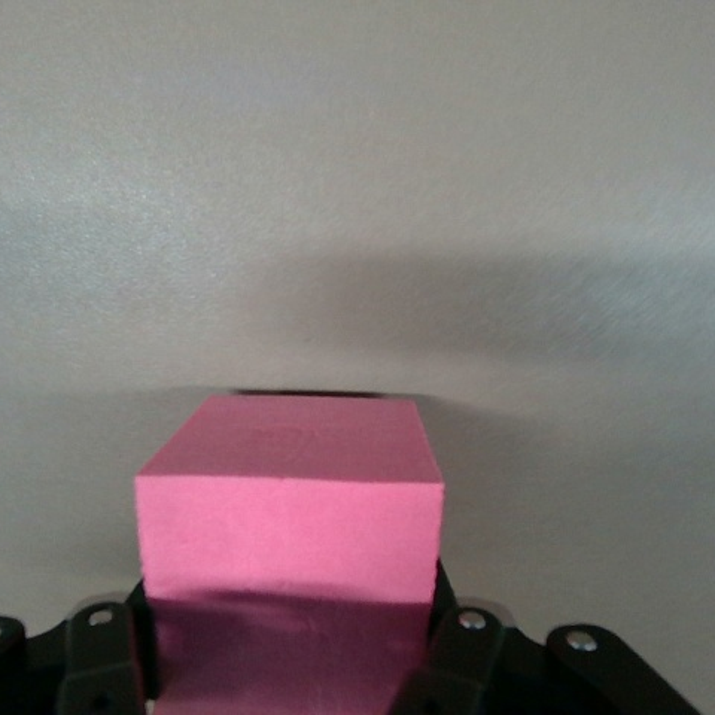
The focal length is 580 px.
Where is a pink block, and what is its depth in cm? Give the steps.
Position in the image: (292, 510)
Endpoints: (142, 555), (438, 555)
Size in pixels = 438 - 142 = 296 px
Actual size ≈ 5.9 cm
Distance = focal length × actual size / size in pixels = 580 × 5.9 / 296 = 11.6 cm
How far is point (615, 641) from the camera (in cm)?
10.6
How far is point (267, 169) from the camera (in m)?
0.17
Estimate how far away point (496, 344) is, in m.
0.18
